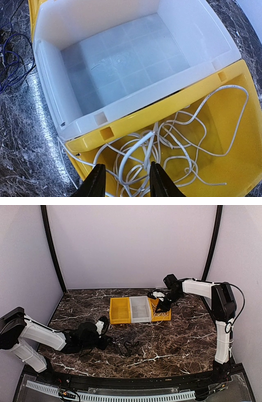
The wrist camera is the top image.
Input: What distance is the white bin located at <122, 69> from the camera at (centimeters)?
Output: Around 16.3 cm.
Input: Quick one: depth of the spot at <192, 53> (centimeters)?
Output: Around 14.5 cm.
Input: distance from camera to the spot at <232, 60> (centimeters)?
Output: Around 8.7 cm.
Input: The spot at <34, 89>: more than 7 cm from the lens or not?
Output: Yes.
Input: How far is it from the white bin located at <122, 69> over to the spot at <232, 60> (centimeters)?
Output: Around 11.8 cm.
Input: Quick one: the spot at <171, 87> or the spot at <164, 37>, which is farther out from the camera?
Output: The spot at <164, 37>.
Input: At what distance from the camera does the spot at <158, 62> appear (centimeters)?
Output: Around 16.5 cm.
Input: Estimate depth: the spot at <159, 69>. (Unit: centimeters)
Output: Around 16.4 cm.
